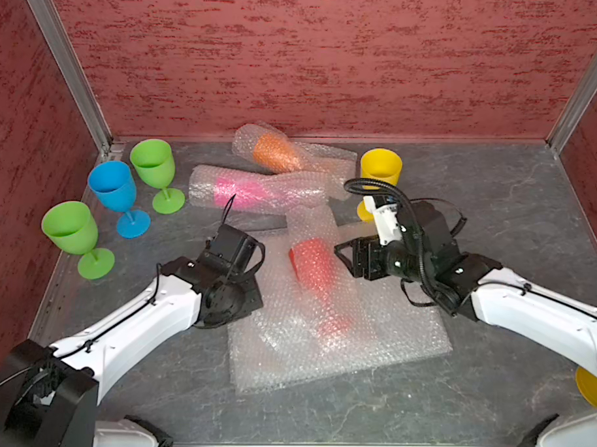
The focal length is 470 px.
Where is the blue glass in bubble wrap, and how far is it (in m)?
(109, 180), 0.994 m
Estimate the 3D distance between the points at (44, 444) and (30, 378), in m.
0.074
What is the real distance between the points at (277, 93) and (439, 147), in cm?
44.1
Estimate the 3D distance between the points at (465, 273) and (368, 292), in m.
0.339
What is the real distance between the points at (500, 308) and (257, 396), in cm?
46.8
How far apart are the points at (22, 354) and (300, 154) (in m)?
0.731
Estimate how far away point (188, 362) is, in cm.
87.4
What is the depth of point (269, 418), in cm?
81.2
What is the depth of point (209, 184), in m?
1.034
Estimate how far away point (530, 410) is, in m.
0.827
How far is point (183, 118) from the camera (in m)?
1.217
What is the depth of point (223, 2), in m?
0.956
